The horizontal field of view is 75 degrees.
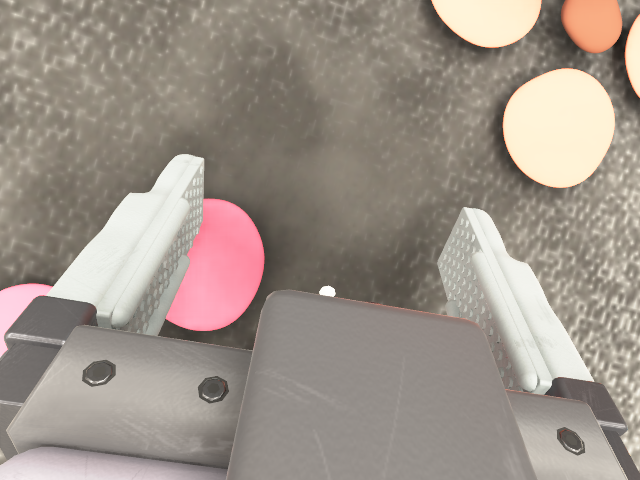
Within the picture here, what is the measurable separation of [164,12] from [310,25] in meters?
0.06

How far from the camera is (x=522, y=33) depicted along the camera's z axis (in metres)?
0.19

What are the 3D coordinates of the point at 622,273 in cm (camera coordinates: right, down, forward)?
(15.2, 1.7, 20.8)

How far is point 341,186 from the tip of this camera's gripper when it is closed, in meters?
0.03

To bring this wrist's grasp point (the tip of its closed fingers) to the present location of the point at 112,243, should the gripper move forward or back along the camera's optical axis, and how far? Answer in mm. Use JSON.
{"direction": "back", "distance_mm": 56}

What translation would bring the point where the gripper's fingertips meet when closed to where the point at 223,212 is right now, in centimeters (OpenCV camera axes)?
(-4.3, -0.1, 1.0)

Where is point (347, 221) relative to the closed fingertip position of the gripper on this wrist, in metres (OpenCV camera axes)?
(0.009, 0.002, 0.028)

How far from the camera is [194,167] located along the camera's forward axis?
0.14 meters

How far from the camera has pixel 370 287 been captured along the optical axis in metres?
0.19

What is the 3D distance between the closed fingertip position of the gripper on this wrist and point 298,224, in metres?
0.03

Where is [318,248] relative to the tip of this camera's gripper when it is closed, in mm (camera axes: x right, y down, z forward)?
(-4, 14, 27)

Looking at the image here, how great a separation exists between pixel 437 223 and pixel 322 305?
0.15 meters

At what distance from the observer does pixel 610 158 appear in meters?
0.20

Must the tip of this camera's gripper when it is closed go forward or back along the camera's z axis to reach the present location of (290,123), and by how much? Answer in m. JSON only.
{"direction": "forward", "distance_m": 0.023}

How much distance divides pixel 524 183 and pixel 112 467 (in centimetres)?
19.8

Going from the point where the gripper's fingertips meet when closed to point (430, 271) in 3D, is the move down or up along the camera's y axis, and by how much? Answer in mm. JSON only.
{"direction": "down", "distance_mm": 25}

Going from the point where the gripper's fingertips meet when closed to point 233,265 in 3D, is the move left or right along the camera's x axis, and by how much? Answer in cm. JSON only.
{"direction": "left", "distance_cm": 3.9}

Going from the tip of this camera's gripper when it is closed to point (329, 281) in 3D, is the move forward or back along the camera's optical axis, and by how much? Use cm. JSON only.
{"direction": "forward", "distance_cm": 2.8}

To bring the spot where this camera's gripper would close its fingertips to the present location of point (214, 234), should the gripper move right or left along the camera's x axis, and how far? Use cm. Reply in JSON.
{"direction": "left", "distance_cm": 4.6}

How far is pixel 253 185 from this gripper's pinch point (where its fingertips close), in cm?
4.1
